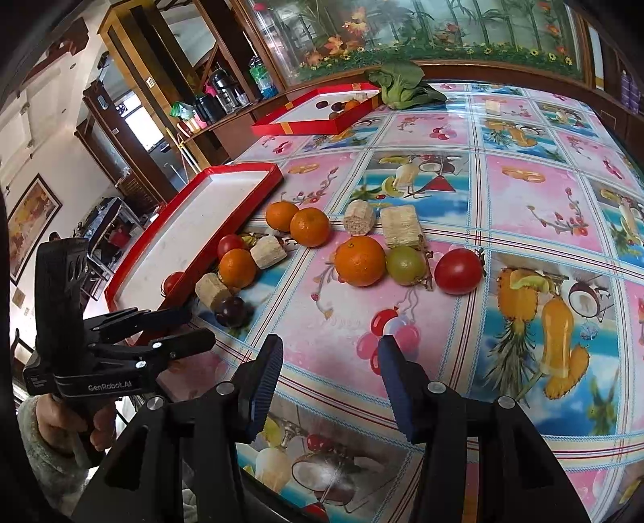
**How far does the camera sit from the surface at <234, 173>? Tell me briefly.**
The depth of the surface at <234, 173> is 37.2 cm.

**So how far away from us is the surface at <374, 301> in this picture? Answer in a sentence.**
Seen from the camera, the surface at <374, 301> lies at a depth of 17.2 cm.

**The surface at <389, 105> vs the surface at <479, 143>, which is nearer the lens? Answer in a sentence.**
Of the two, the surface at <389, 105> and the surface at <479, 143>, the one nearest the camera is the surface at <479, 143>.

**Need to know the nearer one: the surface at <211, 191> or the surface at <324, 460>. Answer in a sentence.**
Of the surface at <211, 191> and the surface at <324, 460>, the one in front from the camera's view is the surface at <324, 460>.

